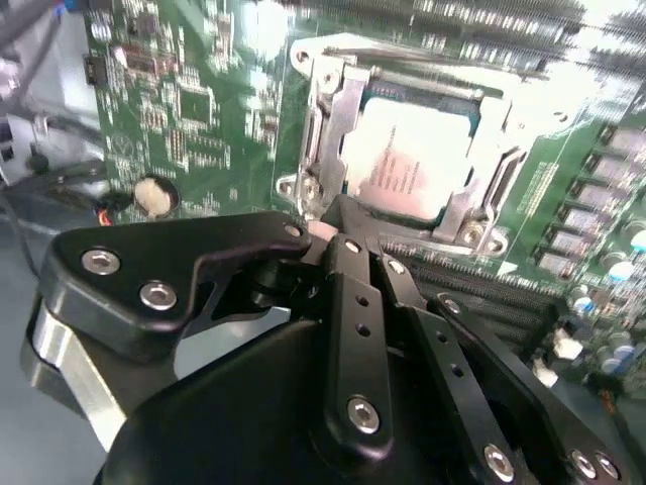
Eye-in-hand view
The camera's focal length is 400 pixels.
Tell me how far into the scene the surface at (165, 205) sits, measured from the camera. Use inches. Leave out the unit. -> 7.9
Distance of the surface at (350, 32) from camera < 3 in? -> no
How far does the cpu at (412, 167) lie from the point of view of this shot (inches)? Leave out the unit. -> 6.1
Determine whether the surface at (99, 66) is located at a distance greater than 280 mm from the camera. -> no
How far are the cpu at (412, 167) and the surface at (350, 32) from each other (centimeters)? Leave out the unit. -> 5.4
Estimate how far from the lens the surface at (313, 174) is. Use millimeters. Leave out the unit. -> 170
